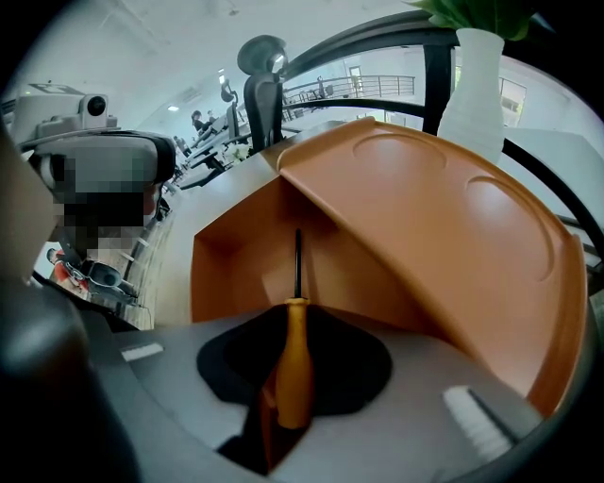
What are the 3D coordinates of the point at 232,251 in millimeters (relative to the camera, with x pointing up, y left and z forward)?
(-16, 80, 165)

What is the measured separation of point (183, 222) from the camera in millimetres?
308

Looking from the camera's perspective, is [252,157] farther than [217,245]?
Yes

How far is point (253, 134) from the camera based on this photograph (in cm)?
46.8

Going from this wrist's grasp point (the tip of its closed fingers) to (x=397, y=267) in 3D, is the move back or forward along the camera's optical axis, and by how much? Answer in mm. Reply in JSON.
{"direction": "back", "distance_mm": 51}

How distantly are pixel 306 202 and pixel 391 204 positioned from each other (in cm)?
10.8

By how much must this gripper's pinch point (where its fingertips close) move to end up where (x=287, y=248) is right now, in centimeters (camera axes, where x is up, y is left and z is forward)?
(4.2, 0.5, 4.2)

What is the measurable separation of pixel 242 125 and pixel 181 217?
1.50 metres

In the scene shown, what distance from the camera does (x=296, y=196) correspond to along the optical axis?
16.0 centimetres

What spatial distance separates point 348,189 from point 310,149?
0.233ft

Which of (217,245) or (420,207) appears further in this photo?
(217,245)

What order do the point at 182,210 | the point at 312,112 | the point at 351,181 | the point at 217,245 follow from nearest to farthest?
the point at 351,181, the point at 217,245, the point at 182,210, the point at 312,112

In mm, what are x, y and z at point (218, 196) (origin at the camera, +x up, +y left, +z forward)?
(99, 192, 312)

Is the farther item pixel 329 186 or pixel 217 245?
pixel 217 245

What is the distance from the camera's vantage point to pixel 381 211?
0.07m

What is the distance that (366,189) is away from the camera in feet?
0.28

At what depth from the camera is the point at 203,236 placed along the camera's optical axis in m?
0.14

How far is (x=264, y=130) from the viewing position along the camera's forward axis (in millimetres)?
489

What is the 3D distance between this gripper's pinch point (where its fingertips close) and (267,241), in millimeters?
78

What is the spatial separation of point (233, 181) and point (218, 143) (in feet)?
4.99

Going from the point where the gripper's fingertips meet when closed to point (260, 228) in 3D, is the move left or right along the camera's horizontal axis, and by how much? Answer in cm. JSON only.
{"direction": "left", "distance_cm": 3.8}

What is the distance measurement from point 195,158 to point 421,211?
1.89m

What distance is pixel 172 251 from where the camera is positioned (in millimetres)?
254

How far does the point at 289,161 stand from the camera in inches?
5.07

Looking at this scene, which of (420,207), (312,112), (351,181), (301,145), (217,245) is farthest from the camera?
(312,112)

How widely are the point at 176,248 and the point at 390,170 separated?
0.37 m

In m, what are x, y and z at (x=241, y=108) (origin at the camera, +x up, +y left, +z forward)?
(2.747, 1.219, 2.313)
